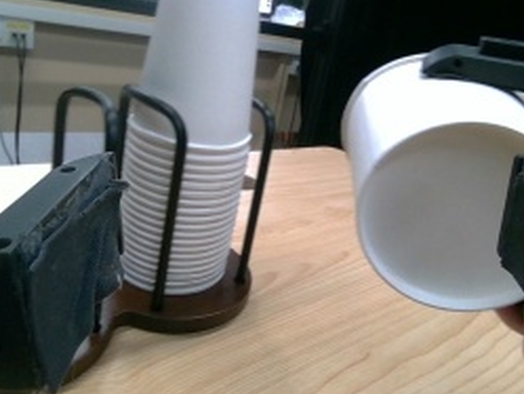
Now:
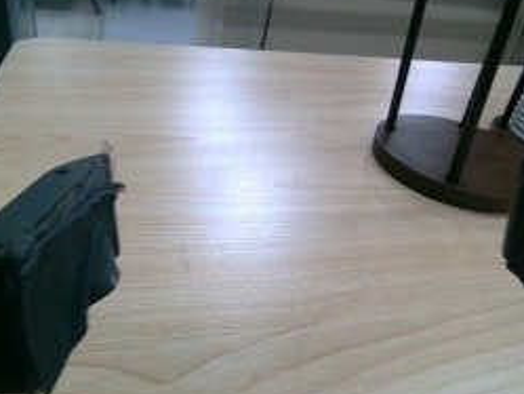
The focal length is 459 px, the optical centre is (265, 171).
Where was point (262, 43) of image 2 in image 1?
[17, 121]
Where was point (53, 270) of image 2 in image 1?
on the gripper
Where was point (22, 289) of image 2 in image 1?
on the gripper
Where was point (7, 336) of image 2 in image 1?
on the gripper
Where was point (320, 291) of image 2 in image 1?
out of view
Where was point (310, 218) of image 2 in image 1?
out of view
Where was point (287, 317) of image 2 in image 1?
out of view
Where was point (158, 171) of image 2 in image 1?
out of view
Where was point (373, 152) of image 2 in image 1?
out of view
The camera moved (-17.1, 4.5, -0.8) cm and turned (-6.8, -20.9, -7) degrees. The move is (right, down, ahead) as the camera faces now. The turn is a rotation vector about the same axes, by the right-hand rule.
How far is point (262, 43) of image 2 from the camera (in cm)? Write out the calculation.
Same point in image 1: (17, 121)
Lens distortion: small
Without the rotation = (17, 121) rotated by (6.8, 20.9, 7) degrees = (212, 56)
Shift in x = 212 − 262 = -50 px
Pixels from centre = 212 − 265 = -53 px
Depth = (focal length × move right − pixels from centre × move ahead) / shift = (459 × (-17.1) − (-53) × (-0.8)) / (-50) = (-7848.9 − 42.4) / (-50) = -7891.3 / (-50) = 157.8 cm
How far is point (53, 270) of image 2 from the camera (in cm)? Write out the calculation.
Same point in image 1: it moves with the camera, so can't triangulate
Estimated depth ≈ 7.1 cm
